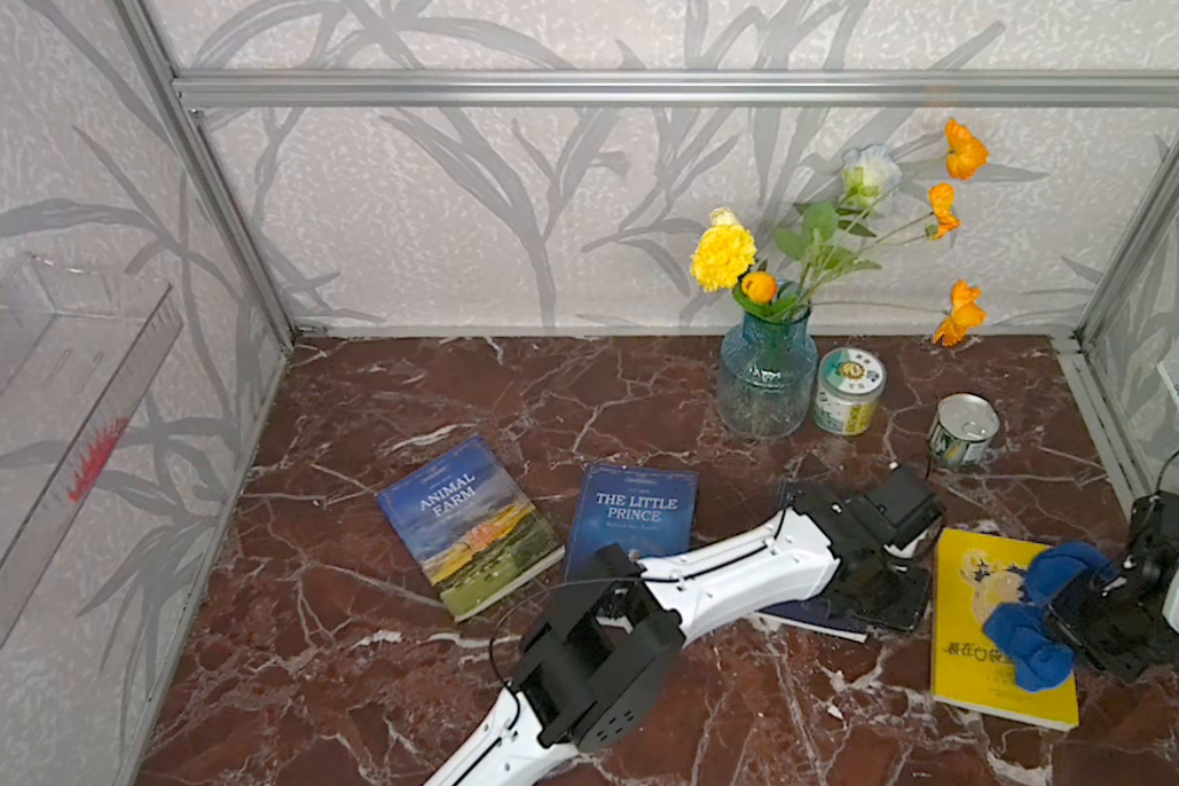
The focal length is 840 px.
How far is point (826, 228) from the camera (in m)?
0.963
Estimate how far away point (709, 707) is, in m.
0.886
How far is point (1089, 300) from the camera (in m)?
1.228
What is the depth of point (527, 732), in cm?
61.2
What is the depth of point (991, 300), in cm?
124.4
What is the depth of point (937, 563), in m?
0.980
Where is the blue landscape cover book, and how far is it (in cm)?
(463, 517), 102.1 cm
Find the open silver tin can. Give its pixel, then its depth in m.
(967, 425), 1.058 m
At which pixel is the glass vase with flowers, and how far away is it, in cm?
(769, 367), 104.6 cm
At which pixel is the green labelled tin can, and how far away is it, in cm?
(850, 379), 106.7 cm
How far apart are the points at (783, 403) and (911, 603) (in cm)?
35.3
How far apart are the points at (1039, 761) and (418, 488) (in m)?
0.759
